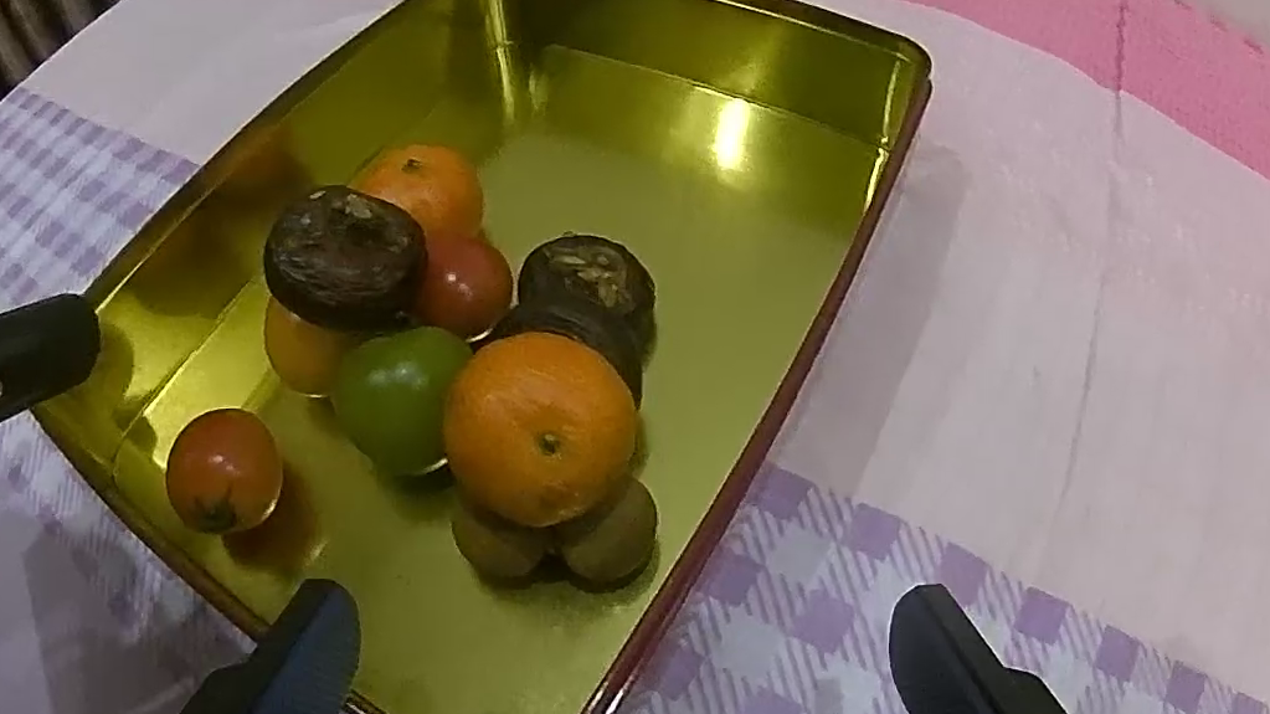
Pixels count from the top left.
(1) If the arm on the image's left takes whichever of the two is further left, which does it take, the large orange seen at (539, 417) or the red tomato-like fruit seen at (221, 473)?
Solution: the red tomato-like fruit
(2) Looking at a transparency of this image from the side where it reads correctly, is the green fruit seen at (386, 395) to the left or right?
Solution: left
